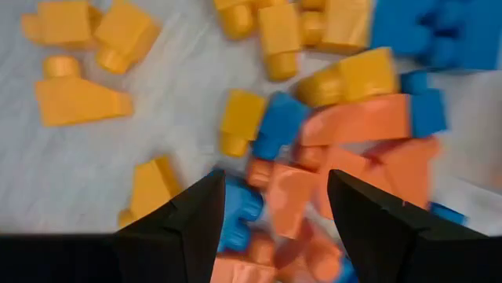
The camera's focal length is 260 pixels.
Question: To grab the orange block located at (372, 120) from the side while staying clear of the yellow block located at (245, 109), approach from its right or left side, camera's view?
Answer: Right.

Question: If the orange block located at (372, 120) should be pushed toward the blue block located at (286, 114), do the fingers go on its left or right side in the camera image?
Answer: Right.

